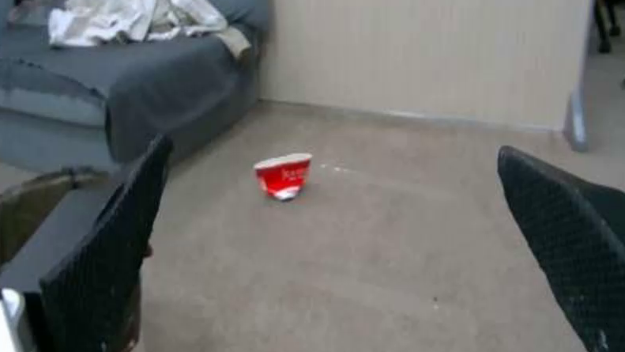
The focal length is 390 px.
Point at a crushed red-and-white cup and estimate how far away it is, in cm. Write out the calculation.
Pixel: (283, 175)
Edge pixels: (260, 183), (307, 173)
Apparent size = √((307 - 260)² + (183 - 173)²) = 48 px
True size ≈ 12.9 cm
Distance from the camera = focal length × true size / apparent size = 390 × 12.9 / 48 = 104.8 cm
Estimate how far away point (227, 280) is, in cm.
80.5
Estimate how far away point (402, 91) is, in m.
1.431
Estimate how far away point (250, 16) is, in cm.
146.9
